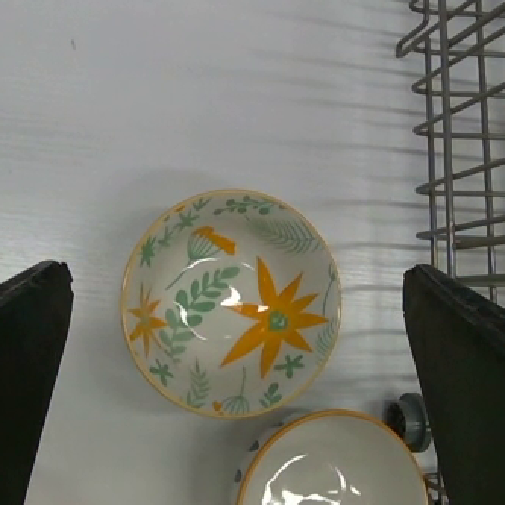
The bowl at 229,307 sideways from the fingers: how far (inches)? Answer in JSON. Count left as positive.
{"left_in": 0.5}
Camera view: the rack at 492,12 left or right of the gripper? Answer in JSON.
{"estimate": "right"}
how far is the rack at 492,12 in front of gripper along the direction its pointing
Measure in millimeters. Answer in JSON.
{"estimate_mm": 304}
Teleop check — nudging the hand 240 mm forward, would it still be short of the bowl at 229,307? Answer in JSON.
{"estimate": false}
